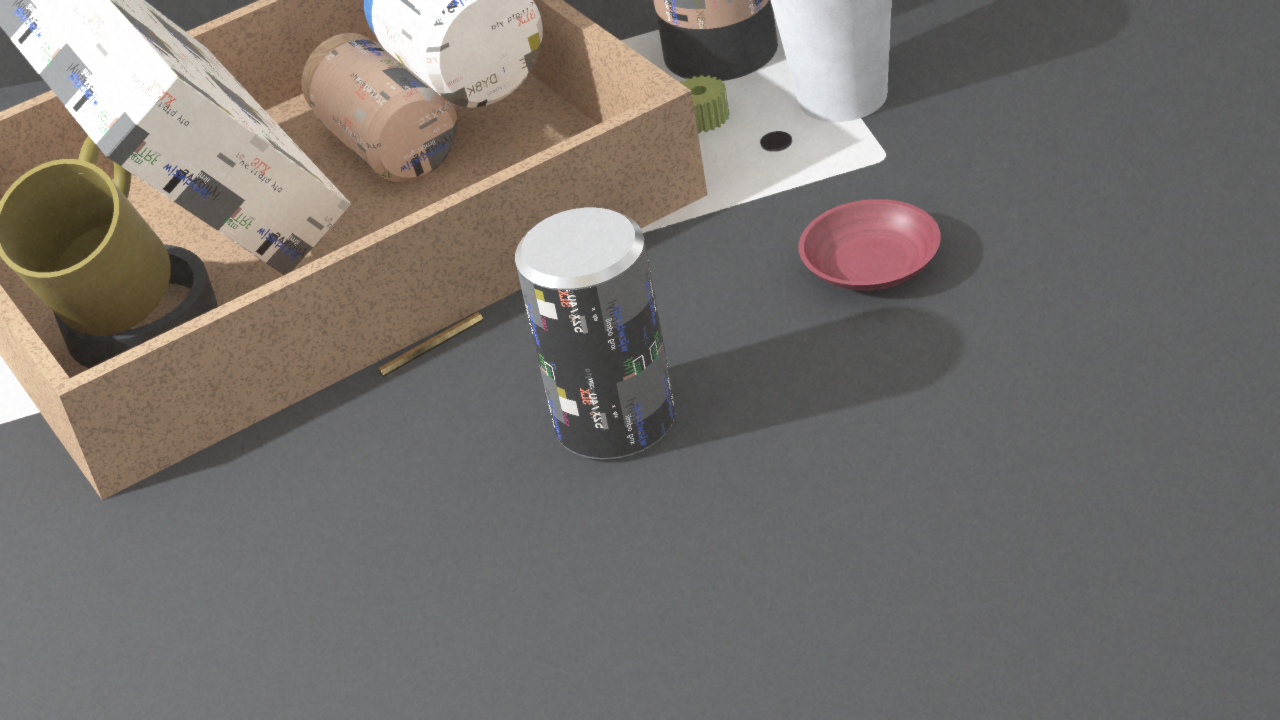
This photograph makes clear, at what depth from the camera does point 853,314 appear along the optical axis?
1.238m

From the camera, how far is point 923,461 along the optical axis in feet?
3.732

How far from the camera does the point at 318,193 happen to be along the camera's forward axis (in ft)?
4.175

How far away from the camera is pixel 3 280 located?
138.3cm

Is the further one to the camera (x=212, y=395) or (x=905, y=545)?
(x=212, y=395)

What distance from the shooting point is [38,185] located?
1251mm

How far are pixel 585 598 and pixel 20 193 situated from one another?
40.9cm

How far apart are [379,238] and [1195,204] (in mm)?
462

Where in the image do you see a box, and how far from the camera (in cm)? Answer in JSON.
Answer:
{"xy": [178, 121], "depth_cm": 119.0}

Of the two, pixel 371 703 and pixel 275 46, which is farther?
pixel 275 46

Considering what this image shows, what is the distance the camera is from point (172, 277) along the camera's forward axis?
53.13 inches

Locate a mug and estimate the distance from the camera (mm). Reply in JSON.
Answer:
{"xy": [69, 230], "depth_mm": 1296}

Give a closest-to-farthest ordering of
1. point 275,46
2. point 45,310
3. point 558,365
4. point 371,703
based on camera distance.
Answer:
point 371,703, point 558,365, point 45,310, point 275,46

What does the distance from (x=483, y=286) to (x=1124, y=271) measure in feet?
1.187

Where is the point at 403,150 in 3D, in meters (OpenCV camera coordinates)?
(-0.146, -0.129, 1.376)

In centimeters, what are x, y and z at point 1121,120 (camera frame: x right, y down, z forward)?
(29.0, -14.4, 134.2)

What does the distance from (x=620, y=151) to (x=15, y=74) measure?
2.372 ft

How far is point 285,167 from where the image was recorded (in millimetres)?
1248

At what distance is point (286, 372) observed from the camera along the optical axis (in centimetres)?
123.7
